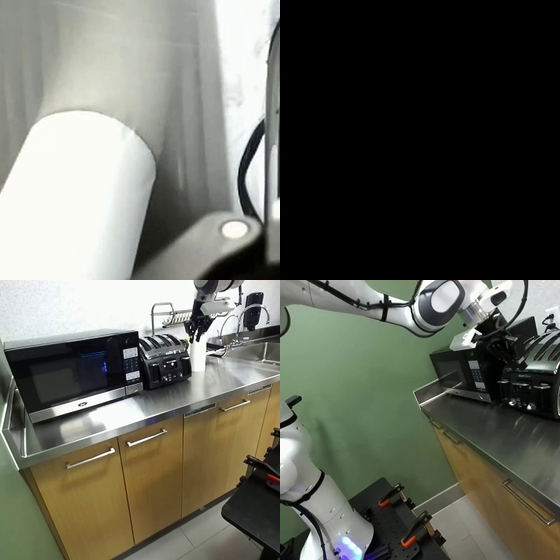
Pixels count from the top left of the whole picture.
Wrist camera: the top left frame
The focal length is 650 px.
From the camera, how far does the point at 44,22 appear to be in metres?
0.403

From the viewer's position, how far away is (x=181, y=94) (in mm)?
419

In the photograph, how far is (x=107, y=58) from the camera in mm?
412

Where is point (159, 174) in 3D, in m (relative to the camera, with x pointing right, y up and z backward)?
(0.015, -0.024, -0.472)

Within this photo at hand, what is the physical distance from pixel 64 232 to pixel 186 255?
268 mm

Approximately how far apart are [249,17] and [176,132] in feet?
0.341

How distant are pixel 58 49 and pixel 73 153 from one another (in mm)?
64

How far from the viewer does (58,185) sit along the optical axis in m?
0.401

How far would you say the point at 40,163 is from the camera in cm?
41.5

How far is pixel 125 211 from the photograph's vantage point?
1.356 ft

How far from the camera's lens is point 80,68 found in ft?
1.379

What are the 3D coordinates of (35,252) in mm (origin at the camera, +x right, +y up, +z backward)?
(-53, -59, -363)

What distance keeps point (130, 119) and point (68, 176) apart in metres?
0.061

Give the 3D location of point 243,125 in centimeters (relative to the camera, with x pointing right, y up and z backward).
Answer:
(6.8, 0.9, -42.8)

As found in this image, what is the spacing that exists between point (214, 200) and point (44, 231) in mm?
148

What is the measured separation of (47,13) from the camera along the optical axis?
1.306 ft

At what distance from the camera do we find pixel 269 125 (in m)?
0.324

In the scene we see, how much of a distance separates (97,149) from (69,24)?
80 millimetres
